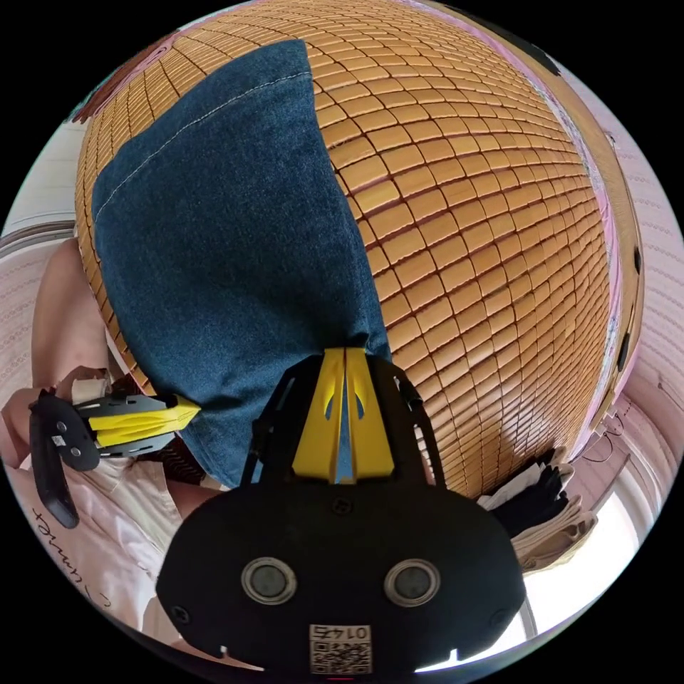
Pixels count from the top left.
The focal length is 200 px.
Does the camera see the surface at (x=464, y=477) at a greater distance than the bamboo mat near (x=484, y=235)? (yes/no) Yes.
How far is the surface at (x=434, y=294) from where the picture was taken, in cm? Around 18.6 cm.
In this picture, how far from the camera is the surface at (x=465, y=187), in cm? Around 14.5 cm.
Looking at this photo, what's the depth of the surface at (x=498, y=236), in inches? Around 6.5 in.
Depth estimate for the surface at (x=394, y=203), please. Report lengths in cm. Around 15.4 cm.
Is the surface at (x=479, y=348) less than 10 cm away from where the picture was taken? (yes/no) No.
